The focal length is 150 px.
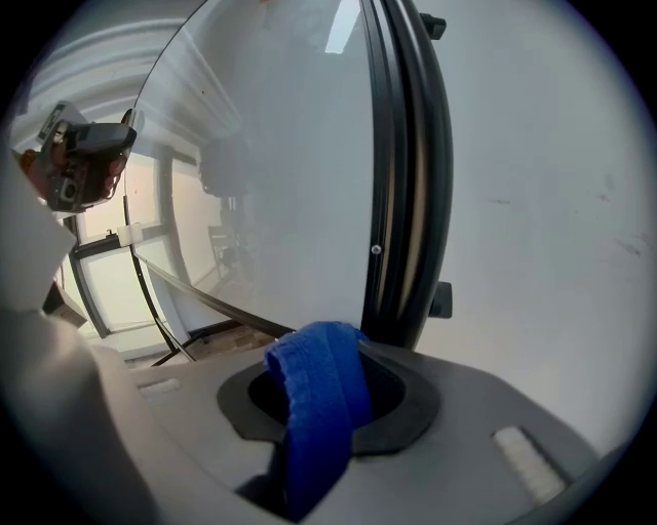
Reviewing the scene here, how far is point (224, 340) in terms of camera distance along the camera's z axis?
3.320 feet

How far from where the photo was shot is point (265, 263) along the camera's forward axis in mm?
137

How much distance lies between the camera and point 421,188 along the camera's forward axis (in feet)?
0.226

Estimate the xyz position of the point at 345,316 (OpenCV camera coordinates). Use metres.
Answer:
(0.015, 0.047, 0.128)

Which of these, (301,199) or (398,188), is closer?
(398,188)

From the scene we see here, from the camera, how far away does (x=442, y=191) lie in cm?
6.5

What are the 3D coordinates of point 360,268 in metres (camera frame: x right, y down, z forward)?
(0.022, 0.005, 0.104)

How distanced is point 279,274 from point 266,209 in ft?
0.188

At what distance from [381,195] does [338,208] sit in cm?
3.0

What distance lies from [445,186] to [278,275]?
0.137m

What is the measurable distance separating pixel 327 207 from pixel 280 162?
5.3 cm

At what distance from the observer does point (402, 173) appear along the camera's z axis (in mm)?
71

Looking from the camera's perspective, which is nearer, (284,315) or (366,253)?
(366,253)

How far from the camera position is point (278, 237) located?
124 mm

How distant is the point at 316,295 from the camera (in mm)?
124

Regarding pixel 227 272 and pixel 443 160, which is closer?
pixel 443 160

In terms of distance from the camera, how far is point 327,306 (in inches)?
4.84

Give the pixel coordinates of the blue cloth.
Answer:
(313, 410)
